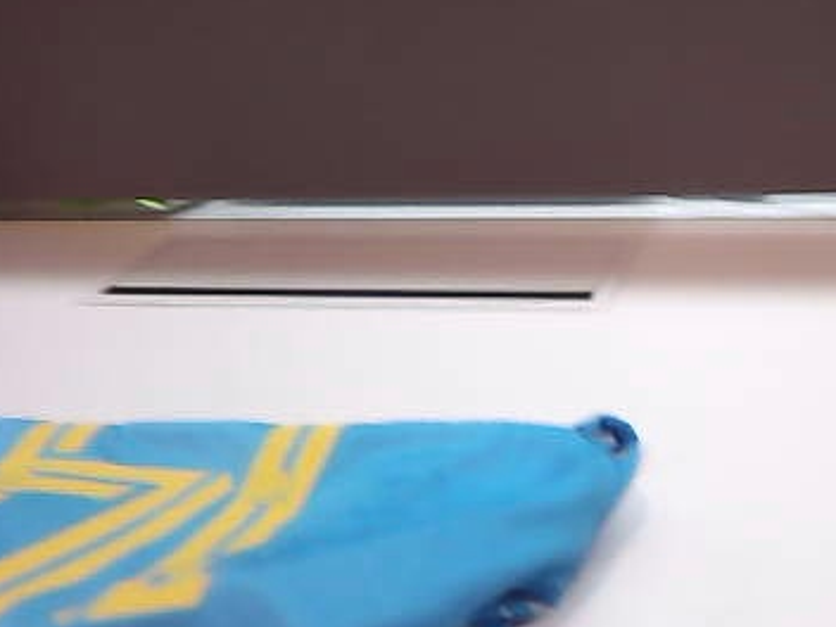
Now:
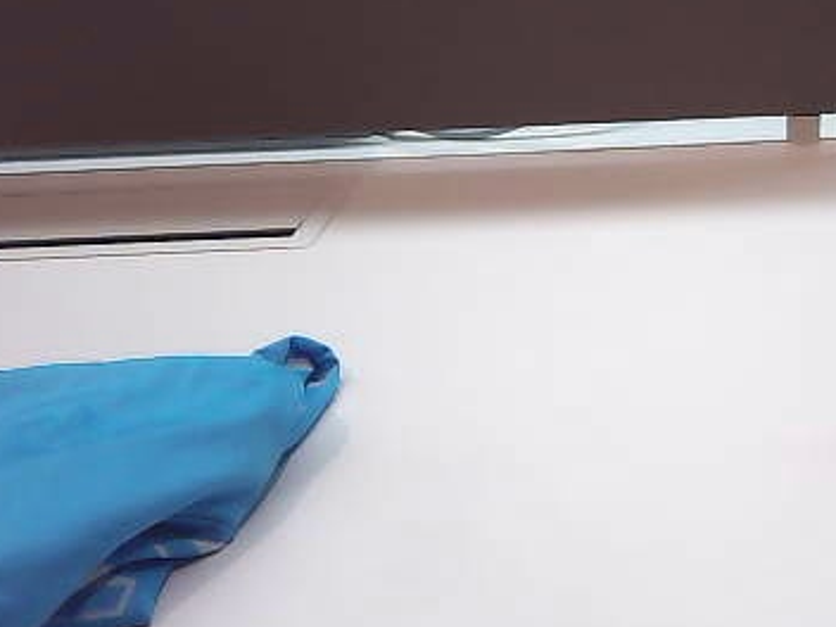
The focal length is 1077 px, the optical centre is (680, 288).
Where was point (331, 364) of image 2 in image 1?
[632, 440]
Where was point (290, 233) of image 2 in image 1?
[587, 296]
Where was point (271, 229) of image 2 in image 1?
[570, 291]
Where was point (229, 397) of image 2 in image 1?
[554, 473]
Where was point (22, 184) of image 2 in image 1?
[366, 231]
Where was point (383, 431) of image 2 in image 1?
[677, 508]
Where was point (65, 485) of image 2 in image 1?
[437, 553]
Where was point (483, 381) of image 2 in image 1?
[762, 465]
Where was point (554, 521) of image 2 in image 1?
[831, 620]
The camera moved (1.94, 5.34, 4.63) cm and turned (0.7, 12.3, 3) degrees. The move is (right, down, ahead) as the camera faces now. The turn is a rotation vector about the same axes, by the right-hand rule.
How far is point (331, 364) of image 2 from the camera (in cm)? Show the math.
In image 1: (632, 440)
Lens distortion: small
Corrected for the turn = (632, 440) rotated by (-0.7, -12.3, -3) degrees = (403, 467)
Shift in y = 467 − 364 = 103 px
Pixels from centre = 467 − 288 = 179 px
Depth = (focal length × move down − pixels from centre × move ahead) / shift = (1077 × 5.34 − 179 × 4.63) / 103 = (5751.18 − 828.77) / 103 = 4922.41 / 103 = 47.8 cm
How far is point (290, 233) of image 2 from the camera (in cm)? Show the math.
In image 1: (587, 296)
Lens distortion: small
Corrected for the turn = (587, 296) rotated by (-0.7, -12.3, -3) degrees = (347, 321)
Shift in y = 321 − 233 = 88 px
Pixels from centre = 321 − 288 = 33 px
Depth = (focal length × move down − pixels from centre × move ahead) / shift = (1077 × 5.34 − 33 × 4.63) / 88 = (5751.18 − 152.79) / 88 = 5598.39 / 88 = 63.6 cm
